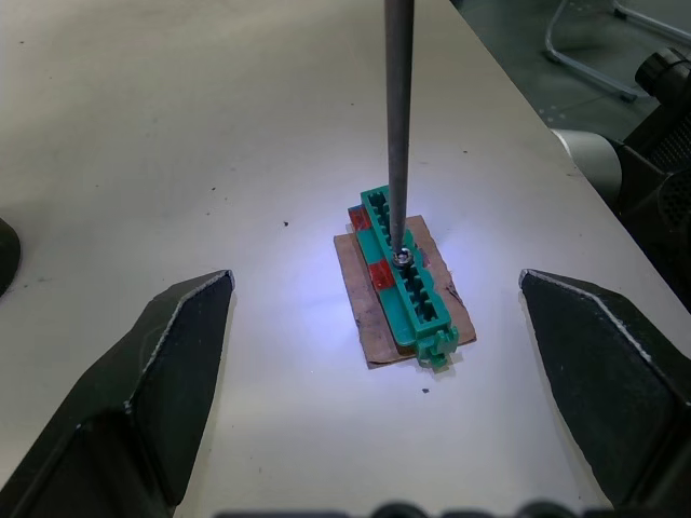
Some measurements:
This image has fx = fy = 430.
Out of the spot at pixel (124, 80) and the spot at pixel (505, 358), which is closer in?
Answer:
the spot at pixel (505, 358)
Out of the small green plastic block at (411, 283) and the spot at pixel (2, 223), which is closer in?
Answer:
the small green plastic block at (411, 283)
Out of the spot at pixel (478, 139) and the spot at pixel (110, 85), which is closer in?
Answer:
the spot at pixel (478, 139)
